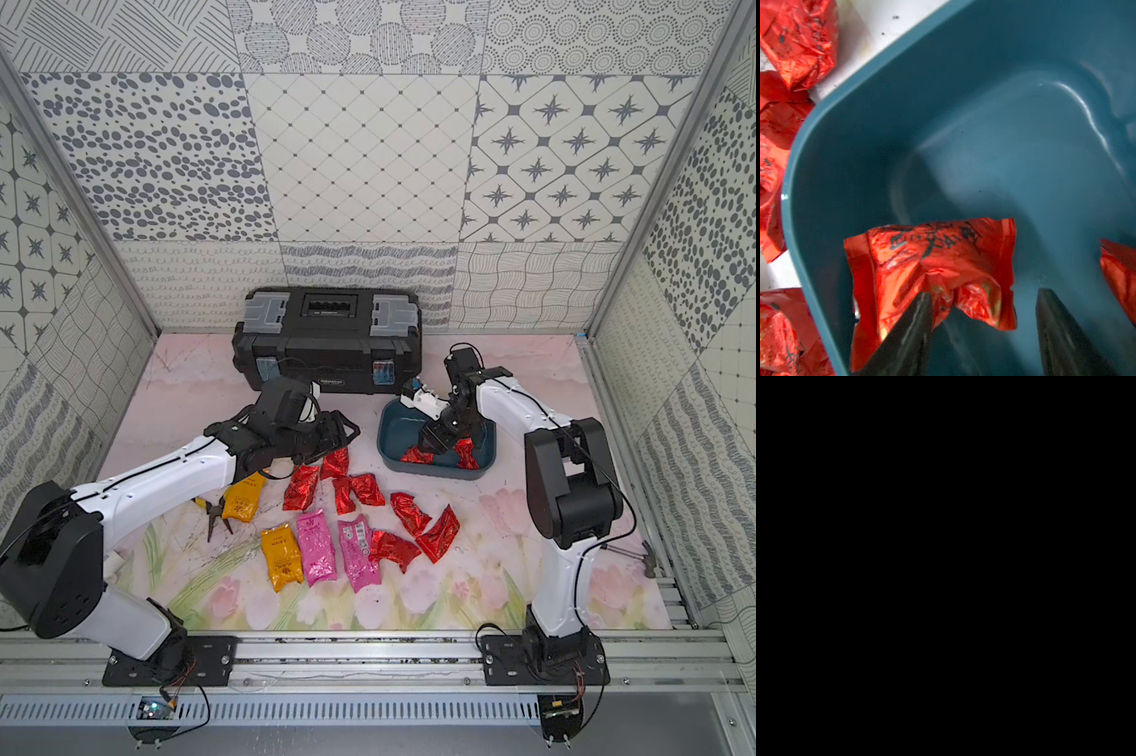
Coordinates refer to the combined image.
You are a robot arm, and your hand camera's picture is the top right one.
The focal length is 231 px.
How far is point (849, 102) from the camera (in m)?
0.10
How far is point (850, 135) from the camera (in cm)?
11.4
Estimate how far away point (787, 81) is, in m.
0.15
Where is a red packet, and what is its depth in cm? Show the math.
Pixel: (937, 266)
Edges: (856, 300), (1011, 287)
Apparent size = √((1011 − 856)² + (300 − 287)²) = 156 px
Actual size ≈ 7.2 cm
Depth = focal length × actual size / apparent size = 231 × 7.2 / 156 = 10.7 cm
